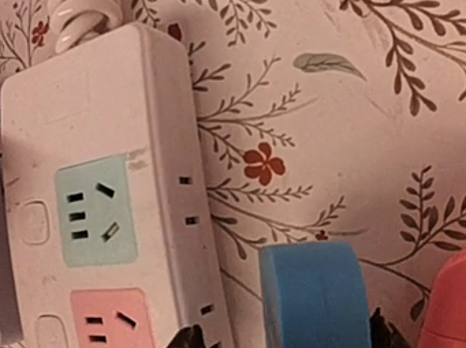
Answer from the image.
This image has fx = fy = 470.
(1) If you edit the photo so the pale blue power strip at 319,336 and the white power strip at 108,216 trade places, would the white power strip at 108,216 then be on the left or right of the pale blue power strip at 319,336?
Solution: Right
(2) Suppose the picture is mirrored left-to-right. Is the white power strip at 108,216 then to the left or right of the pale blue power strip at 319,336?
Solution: Right
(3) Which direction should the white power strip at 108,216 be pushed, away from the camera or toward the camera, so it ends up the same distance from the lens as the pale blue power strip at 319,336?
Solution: Toward the camera
